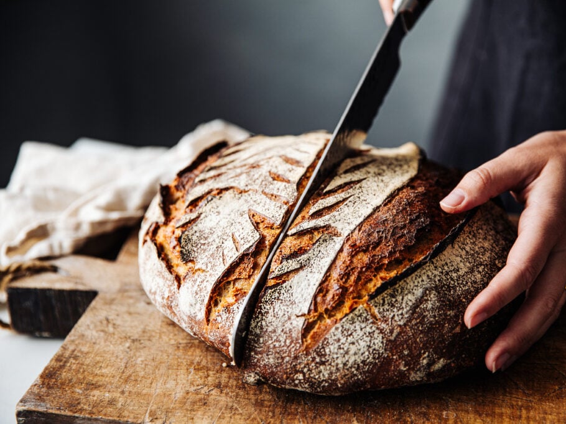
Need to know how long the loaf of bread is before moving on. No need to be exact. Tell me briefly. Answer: It's about 27 cm long.
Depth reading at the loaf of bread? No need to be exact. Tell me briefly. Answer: 57 cm.
